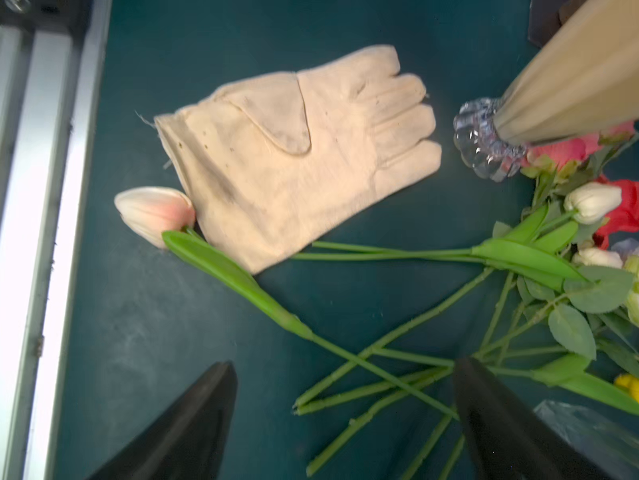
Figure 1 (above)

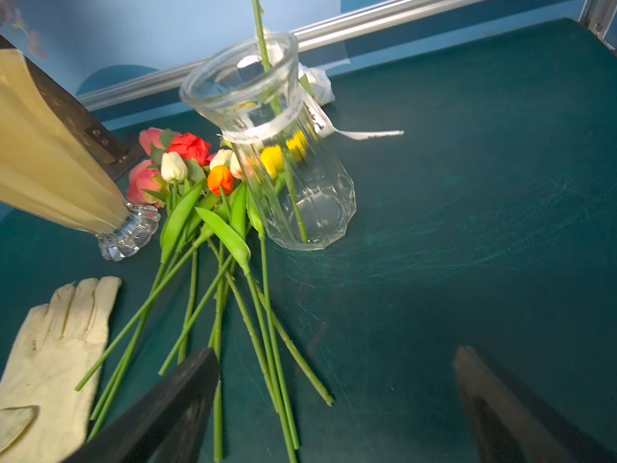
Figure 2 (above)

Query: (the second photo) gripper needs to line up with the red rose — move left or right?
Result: left
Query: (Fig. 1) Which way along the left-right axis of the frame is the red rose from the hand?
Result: right
